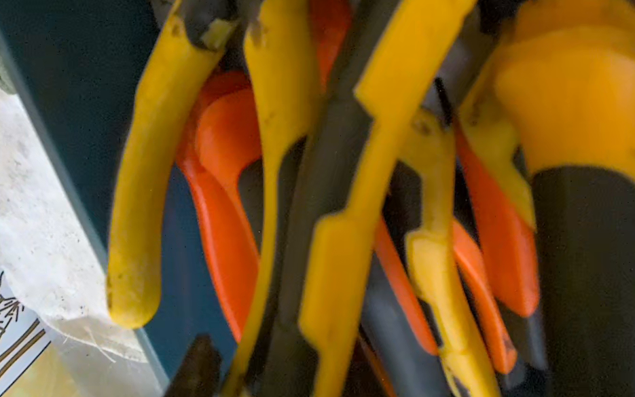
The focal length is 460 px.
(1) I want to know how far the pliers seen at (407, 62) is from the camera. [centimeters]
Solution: 6.5 cm
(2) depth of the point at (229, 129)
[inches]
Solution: 4.1 in
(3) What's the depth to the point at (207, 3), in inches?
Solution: 3.5 in
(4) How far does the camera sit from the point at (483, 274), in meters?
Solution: 0.129 m
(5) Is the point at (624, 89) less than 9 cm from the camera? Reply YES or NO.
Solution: YES
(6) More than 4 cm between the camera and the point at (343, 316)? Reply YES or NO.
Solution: YES
